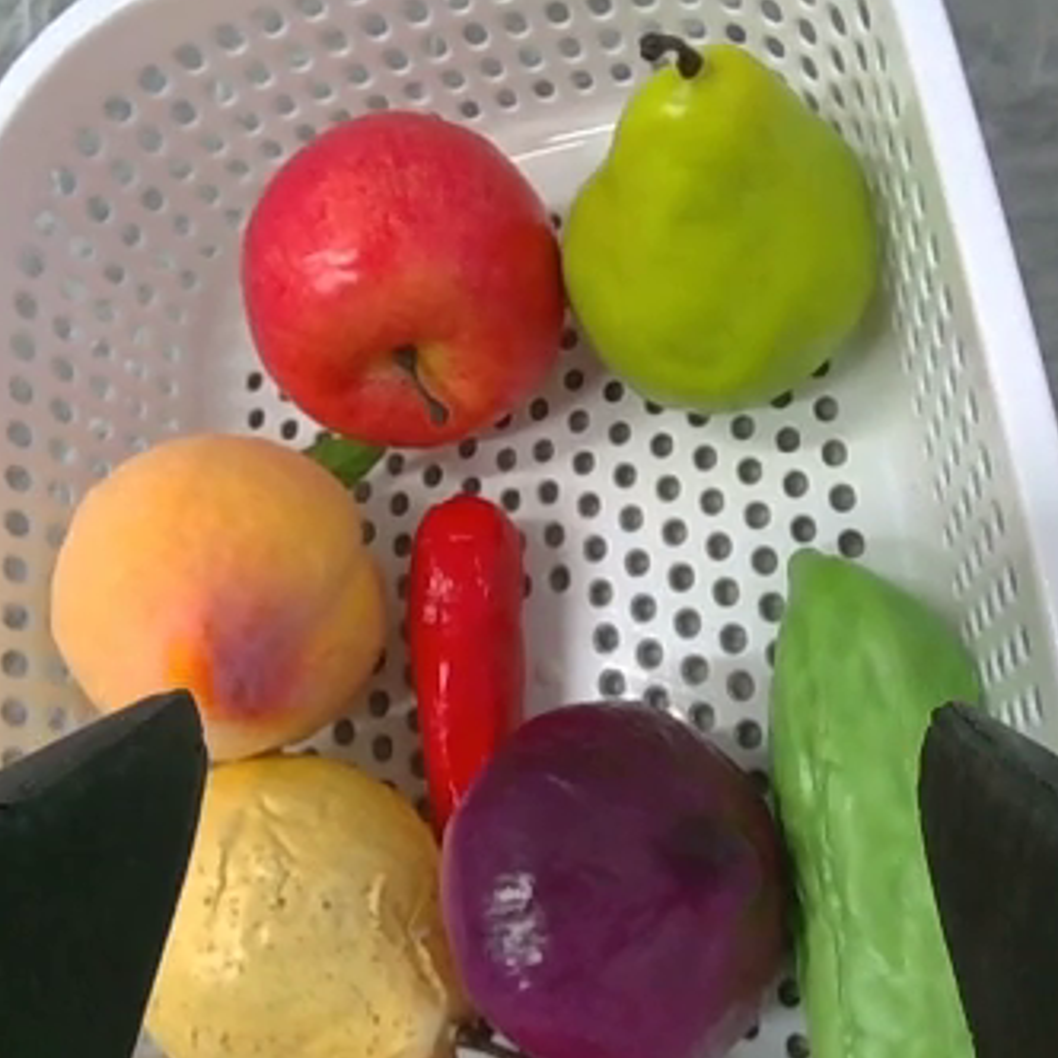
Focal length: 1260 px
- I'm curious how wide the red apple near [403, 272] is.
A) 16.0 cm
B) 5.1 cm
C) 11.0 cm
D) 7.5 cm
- D
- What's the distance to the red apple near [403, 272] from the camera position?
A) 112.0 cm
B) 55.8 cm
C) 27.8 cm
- C
